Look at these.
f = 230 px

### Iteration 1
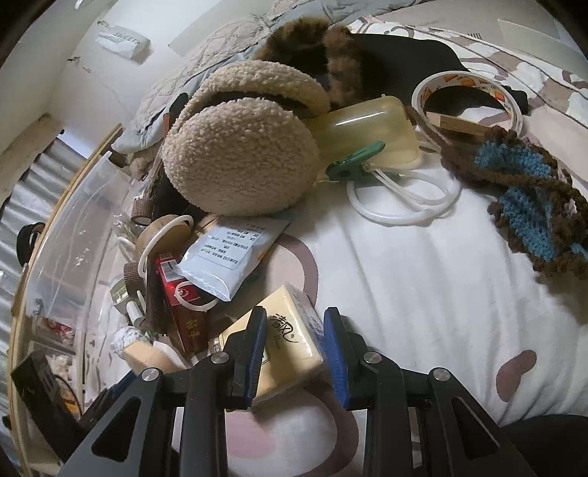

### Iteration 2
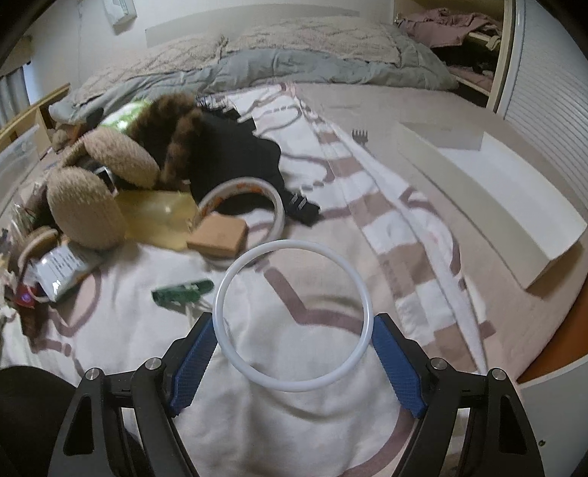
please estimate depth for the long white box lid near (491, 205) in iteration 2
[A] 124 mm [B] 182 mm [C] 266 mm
B
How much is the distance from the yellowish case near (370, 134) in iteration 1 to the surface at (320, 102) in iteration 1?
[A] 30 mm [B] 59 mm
B
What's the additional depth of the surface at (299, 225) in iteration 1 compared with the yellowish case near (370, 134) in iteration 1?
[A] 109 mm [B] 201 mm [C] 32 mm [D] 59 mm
C
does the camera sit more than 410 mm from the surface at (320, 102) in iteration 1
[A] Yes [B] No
B
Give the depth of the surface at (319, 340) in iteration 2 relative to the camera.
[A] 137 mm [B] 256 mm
A
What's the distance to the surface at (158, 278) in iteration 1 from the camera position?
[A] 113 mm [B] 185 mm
B
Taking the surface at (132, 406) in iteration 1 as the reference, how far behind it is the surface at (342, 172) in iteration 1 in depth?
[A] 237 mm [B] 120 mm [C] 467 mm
B
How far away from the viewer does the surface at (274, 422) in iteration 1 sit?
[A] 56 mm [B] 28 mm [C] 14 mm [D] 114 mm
D
